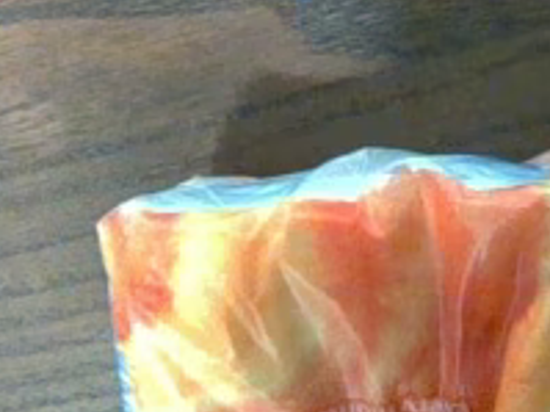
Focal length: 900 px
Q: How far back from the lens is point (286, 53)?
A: 11.4 cm
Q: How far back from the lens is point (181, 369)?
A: 10.5 cm
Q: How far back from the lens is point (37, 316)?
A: 13.5 cm
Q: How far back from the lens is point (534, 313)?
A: 8.4 cm
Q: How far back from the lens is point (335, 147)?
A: 11.3 cm
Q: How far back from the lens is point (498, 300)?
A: 8.7 cm
